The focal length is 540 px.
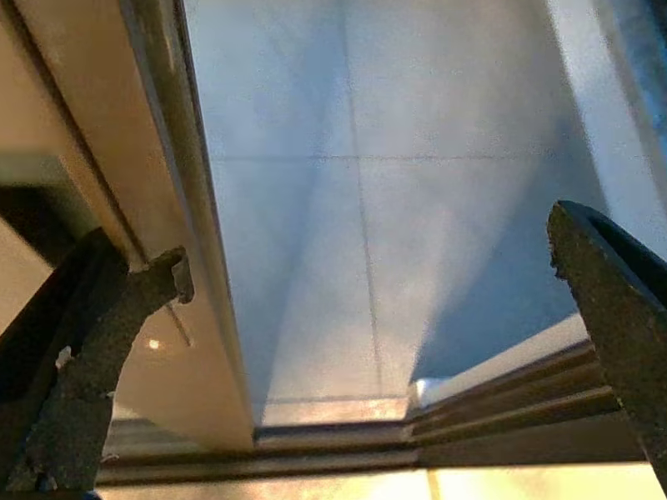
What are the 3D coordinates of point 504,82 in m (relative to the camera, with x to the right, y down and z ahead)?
(0.492, -0.480, 1.555)

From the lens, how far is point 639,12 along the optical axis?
1352 millimetres

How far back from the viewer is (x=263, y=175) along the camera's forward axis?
4.507 feet

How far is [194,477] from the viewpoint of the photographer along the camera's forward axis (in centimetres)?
106.1

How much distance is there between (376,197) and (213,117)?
48.1cm

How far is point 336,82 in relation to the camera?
1498 mm

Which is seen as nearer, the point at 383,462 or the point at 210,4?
the point at 383,462

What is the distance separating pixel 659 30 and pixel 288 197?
1.000 metres

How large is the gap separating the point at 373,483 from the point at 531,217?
30.58 inches

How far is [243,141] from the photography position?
1.402 metres

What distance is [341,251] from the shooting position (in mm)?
1324

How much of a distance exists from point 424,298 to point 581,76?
77.9cm

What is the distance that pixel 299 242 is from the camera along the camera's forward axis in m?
1.319

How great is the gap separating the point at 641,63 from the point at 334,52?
777mm

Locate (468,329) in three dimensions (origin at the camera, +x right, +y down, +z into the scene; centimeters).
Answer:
(32.2, 18.8, 129.4)

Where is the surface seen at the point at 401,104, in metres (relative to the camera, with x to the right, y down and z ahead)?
(0.189, -0.403, 1.495)

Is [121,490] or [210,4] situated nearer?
[121,490]

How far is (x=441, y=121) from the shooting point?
1.488 meters

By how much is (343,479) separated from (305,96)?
96.8 centimetres

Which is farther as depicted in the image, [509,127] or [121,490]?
[509,127]

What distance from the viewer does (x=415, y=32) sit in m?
1.588
